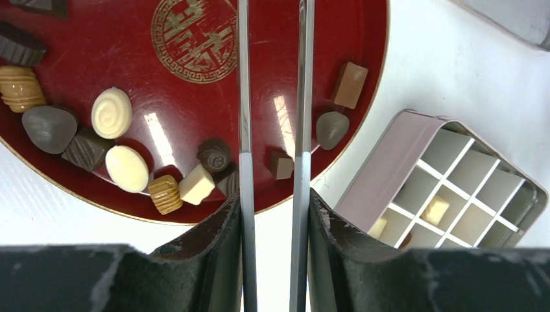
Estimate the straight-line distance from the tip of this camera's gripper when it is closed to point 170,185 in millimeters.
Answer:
115

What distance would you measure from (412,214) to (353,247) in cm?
21.6

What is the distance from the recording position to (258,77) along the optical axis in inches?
9.32

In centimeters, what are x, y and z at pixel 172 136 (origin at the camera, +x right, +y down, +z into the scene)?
(-8.9, -1.7, 23.4)

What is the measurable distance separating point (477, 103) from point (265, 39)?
241mm

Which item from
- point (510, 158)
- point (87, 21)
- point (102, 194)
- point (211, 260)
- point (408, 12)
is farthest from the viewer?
point (510, 158)

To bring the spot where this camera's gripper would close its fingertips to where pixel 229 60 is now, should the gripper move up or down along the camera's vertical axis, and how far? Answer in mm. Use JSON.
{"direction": "up", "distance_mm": 97}

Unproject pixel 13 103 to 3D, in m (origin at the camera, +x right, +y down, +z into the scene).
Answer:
(-0.181, -0.036, 0.190)

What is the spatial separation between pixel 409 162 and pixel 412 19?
0.133 meters

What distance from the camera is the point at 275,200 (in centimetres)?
25.0

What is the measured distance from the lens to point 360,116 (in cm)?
24.6

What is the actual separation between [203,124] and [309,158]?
150 millimetres

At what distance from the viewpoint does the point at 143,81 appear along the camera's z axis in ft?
0.711

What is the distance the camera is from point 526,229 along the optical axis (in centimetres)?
30.1

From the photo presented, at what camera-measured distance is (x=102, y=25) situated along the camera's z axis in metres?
0.200

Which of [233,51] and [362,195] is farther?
[362,195]

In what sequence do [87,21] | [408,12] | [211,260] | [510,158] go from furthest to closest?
[510,158] → [408,12] → [87,21] → [211,260]

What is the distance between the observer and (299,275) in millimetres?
112

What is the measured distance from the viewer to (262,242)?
288 mm

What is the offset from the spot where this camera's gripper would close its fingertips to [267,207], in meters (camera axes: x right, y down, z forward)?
(-0.009, 0.026, 0.098)

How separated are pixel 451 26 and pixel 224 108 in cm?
23.0

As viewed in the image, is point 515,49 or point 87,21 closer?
point 87,21

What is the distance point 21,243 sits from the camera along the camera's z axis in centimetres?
23.3

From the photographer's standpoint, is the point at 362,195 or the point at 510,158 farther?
the point at 510,158

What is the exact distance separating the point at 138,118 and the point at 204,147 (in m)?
0.056

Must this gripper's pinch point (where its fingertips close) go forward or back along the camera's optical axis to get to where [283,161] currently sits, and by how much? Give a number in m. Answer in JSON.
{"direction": "forward", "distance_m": 0.091}

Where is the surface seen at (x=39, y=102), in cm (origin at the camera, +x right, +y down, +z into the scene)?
(-17.1, -3.9, 19.8)
